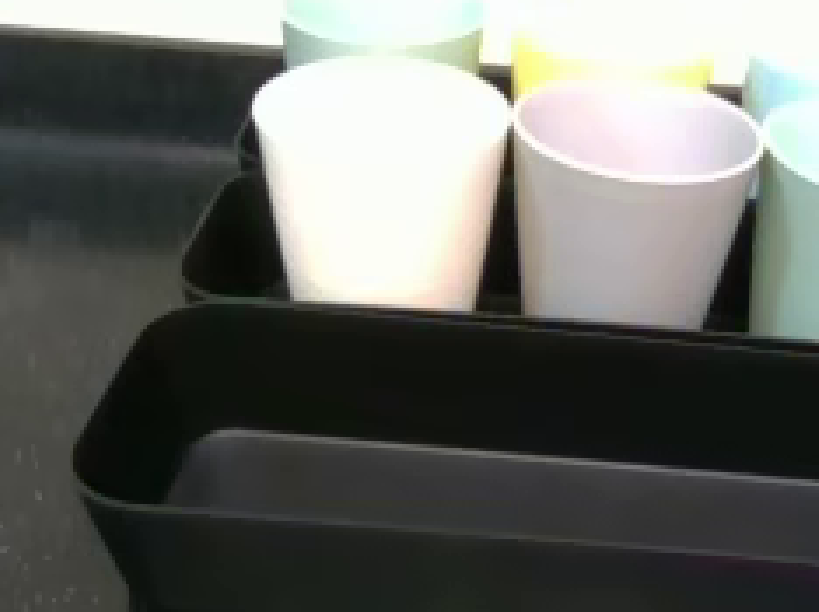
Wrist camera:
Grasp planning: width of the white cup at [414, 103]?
71 mm

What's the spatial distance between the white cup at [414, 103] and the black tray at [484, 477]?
131 mm

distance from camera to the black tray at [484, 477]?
366 mm

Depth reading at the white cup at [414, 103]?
387 mm

